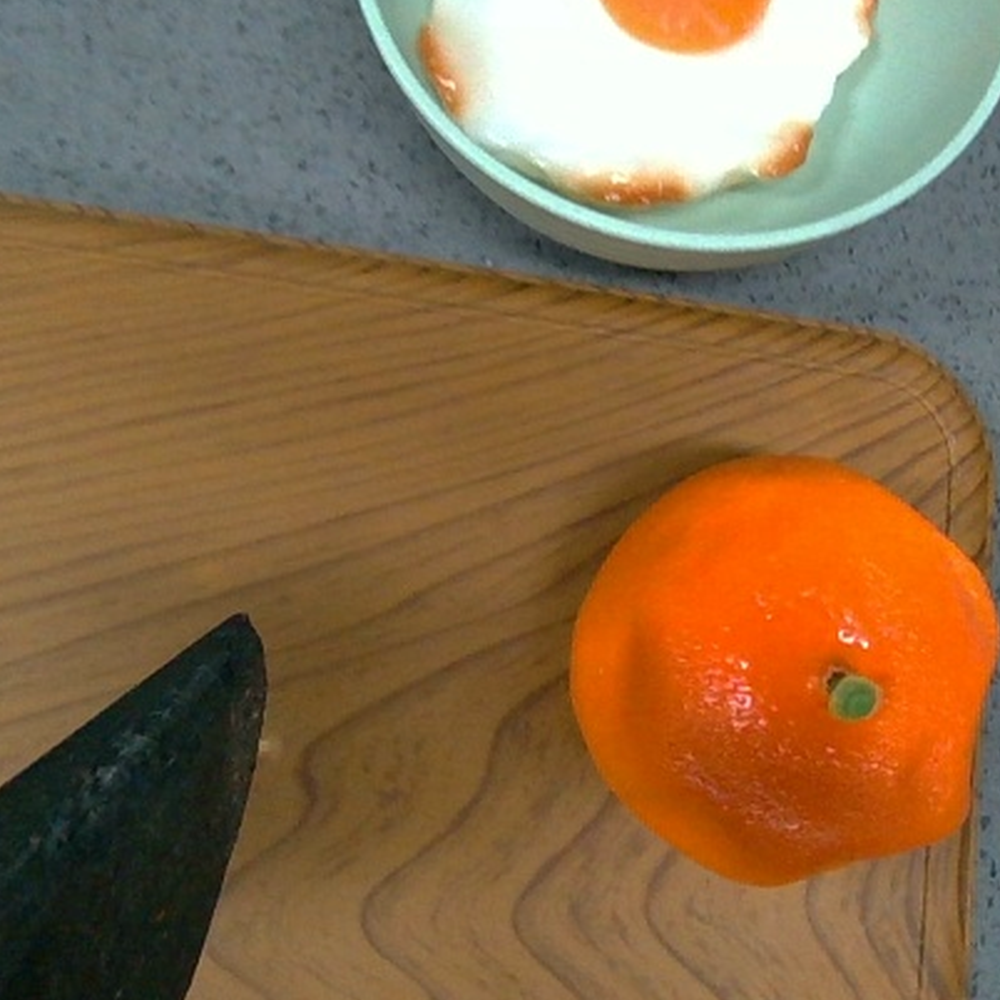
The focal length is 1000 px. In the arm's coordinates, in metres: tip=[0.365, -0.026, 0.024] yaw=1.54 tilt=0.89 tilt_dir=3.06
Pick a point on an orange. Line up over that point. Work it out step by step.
Orange: at (784, 667)
Spot straight below the gripper: (609, 730)
Error right in the picture ≈ 0.026 m
Error up in the picture ≈ 0.008 m
Picture right, in the arm's axes = (cos(yaw), sin(yaw)) = (cos(1.54), sin(1.54)) = (0.031, 1.000)
Picture up, in the arm's axes = (-sin(yaw), cos(yaw)) = (-1.000, 0.031)
Move = error right × picture right + error up × picture up = 0.026 × (0.031, 1.000) + 0.008 × (-1.000, 0.031) = (-0.007, 0.026) m
New position = tip + move = (0.365, -0.026) + (-0.007, 0.026) = (0.358, 0.000) m
Distance to move = √((-0.007)² + 0.026²) = 0.027 m
Lined up before the move (within 0.02 m)? 0.027 ≥ 0.02, so no
